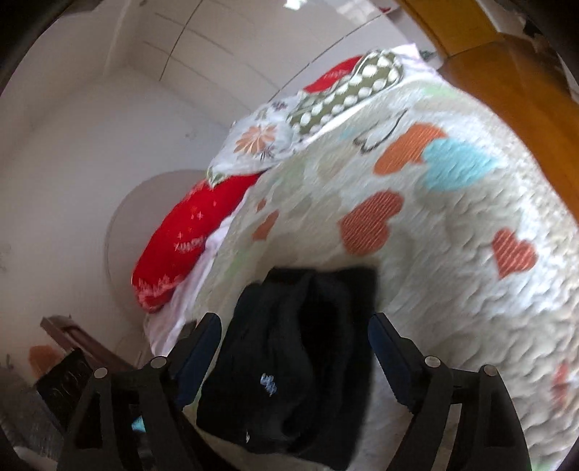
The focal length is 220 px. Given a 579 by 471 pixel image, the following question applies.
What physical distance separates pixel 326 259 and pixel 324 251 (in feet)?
0.04

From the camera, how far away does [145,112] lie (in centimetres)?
156.9

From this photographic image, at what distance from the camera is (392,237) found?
8.11 inches

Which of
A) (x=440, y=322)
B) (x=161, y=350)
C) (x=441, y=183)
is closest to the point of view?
(x=440, y=322)

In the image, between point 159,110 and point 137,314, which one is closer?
point 137,314

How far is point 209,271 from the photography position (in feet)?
2.21

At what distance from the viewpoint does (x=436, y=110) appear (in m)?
0.23

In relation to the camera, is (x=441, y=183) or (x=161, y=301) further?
(x=161, y=301)

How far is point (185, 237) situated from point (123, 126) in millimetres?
1702

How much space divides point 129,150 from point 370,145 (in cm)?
210.4

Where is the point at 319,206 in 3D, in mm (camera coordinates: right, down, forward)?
(47, -81, 354)

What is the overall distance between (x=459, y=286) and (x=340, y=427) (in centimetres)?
12.9

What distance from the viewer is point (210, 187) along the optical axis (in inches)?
34.47

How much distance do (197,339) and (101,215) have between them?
1898mm

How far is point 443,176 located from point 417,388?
215mm

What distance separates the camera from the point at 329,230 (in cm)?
30.1

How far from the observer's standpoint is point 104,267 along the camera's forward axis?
4.068 feet

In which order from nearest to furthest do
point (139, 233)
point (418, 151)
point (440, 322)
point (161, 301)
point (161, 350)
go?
point (440, 322) → point (418, 151) → point (161, 350) → point (161, 301) → point (139, 233)

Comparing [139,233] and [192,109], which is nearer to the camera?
[139,233]

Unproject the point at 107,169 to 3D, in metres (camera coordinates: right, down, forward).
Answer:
(-1.558, -0.744, 1.308)

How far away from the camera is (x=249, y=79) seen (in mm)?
1677

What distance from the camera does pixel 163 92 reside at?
5.595 feet

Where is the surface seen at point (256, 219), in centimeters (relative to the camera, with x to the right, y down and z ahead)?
(-9.4, -10.1, 59.6)
